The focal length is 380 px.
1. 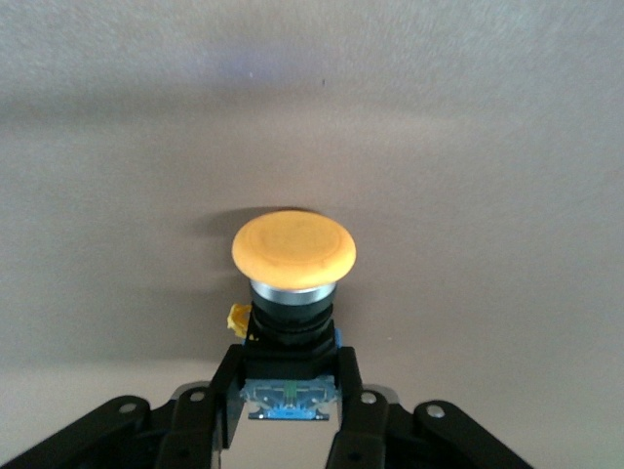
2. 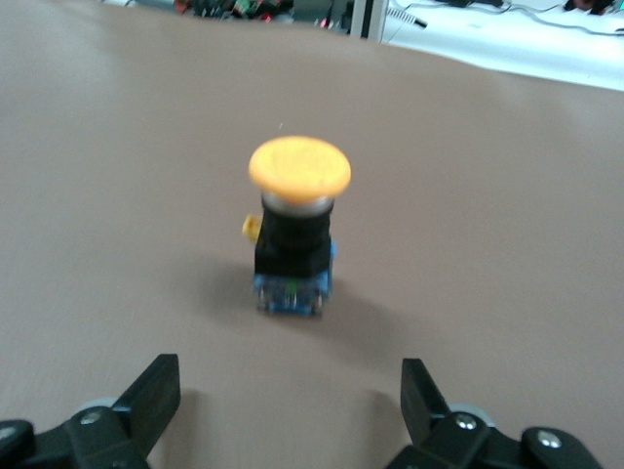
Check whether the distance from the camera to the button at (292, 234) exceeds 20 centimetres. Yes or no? No.
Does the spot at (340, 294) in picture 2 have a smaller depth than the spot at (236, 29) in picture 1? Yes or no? No.
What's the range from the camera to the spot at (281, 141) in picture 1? 12.4 centimetres.
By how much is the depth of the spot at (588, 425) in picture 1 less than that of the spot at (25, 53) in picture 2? 19.5 centimetres.
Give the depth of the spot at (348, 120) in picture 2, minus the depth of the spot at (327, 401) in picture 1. 21.0 centimetres.
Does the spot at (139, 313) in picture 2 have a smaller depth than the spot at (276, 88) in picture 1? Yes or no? No.
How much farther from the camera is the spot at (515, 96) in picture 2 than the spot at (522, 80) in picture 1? 31.7 centimetres.
